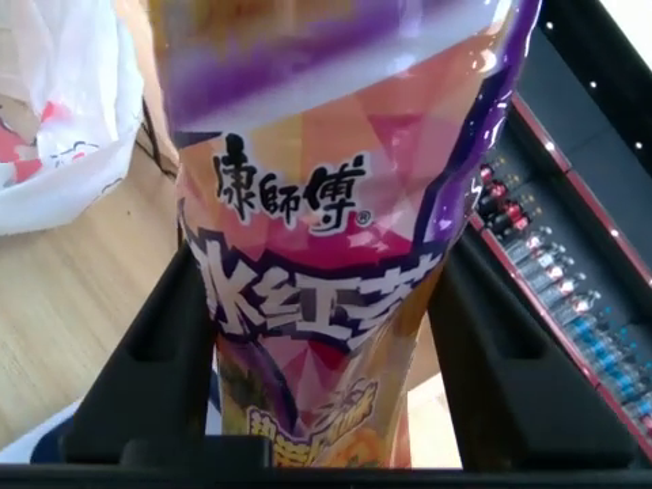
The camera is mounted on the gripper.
If I drew a straight line from pixel (425,181) to pixel (55,143), how long would it be?
(A) 0.30 meters (B) 0.16 meters (C) 0.09 meters (D) 0.56 meters
=> (A)
What depth does the camera see pixel (55,143) at?
(A) 0.20 meters (B) 0.28 meters
=> (B)
which one is more distant pixel (193,325) or pixel (114,227)
(A) pixel (114,227) (B) pixel (193,325)
=> (A)
how far away is pixel (193,325) from pixel (630,357)
(A) 2.37 meters (B) 6.71 meters (C) 11.29 meters (D) 3.99 meters
=> (A)
Please verify whether the lens is less than 3.6 meters from pixel (630,357).
(A) Yes (B) No
=> (A)
